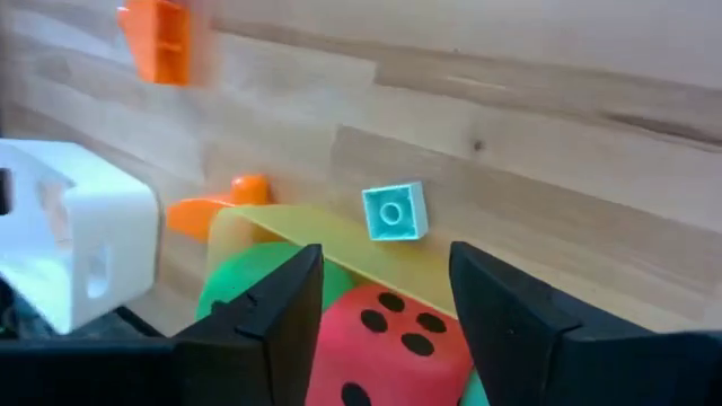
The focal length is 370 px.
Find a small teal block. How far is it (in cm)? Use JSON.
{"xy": [395, 204], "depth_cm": 21.7}
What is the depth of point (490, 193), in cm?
21.1
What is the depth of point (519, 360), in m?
0.07
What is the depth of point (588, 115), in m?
0.18
